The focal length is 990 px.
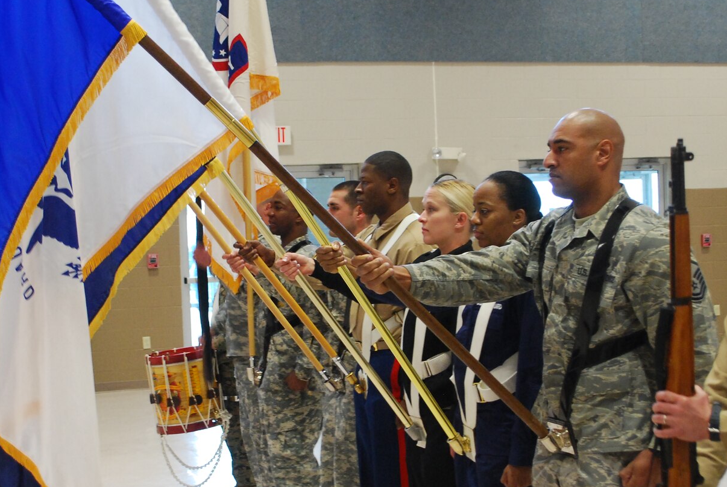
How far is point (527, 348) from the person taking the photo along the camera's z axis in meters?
2.56

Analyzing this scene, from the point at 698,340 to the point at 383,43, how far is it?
27.7 feet

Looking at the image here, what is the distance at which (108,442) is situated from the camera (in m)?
7.23

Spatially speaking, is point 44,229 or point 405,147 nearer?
point 44,229

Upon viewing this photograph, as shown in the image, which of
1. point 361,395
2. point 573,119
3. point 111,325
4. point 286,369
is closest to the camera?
point 573,119

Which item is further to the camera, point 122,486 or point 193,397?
point 122,486

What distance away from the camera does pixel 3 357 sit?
2475mm

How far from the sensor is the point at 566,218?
7.70 ft

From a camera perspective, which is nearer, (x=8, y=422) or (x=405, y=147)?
(x=8, y=422)

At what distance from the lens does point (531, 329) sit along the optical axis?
2.55 m

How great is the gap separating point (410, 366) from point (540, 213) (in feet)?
1.92

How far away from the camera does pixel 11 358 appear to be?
2472 millimetres

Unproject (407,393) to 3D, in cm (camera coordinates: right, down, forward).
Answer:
(14, 48, 312)

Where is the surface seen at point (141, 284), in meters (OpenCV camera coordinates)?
(-2.23, 0.42, 9.87)

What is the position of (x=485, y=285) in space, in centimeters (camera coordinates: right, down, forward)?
(30, 10, 242)

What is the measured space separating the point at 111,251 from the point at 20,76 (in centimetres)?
50

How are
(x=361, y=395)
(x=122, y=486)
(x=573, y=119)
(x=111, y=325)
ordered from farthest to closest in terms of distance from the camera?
(x=111, y=325) > (x=122, y=486) > (x=361, y=395) > (x=573, y=119)

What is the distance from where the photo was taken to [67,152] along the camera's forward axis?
246cm

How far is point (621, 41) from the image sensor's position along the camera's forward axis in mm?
10974

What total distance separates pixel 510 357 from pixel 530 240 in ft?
1.26

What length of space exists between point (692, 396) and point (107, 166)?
1.56 m

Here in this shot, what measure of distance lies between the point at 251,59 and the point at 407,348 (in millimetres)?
1635

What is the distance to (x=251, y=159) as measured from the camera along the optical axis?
142 inches
